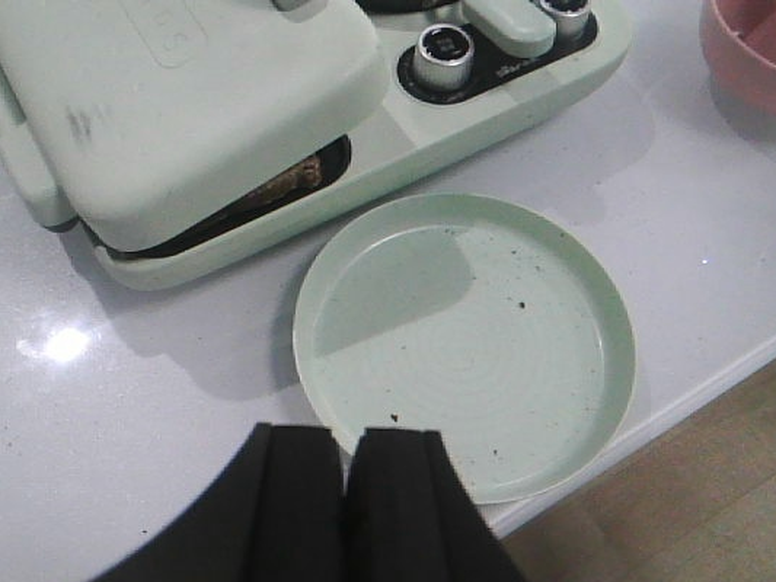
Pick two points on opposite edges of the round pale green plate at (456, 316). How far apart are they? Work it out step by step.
Physical size ≈ 18.4 cm
Edge pixels: (306, 279), (626, 404)
Size in the image = √((626 - 306)² + (404 - 279)²) = 344 px
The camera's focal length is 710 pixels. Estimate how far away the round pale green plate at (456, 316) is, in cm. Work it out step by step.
Distance = focal length × physical size / size in the image = 710 × 18.4 / 344 = 38.0 cm
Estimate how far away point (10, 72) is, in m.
0.359
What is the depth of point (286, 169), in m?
0.344
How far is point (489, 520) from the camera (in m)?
0.357
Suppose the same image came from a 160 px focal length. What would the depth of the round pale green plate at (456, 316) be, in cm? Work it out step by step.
Distance = focal length × physical size / size in the image = 160 × 18.4 / 344 = 8.6 cm
